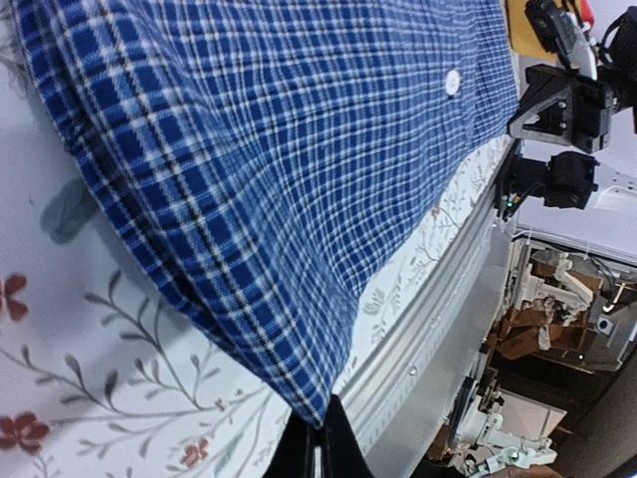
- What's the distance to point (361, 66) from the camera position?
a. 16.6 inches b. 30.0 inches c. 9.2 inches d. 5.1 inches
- d
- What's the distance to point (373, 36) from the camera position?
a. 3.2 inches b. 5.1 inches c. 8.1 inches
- b
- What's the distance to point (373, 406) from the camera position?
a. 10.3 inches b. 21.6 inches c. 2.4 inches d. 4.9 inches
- a
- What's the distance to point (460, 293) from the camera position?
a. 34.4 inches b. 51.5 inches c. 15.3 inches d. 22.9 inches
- c
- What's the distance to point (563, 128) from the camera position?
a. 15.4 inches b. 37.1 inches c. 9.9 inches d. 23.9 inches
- c
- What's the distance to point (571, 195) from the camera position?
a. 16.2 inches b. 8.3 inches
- a
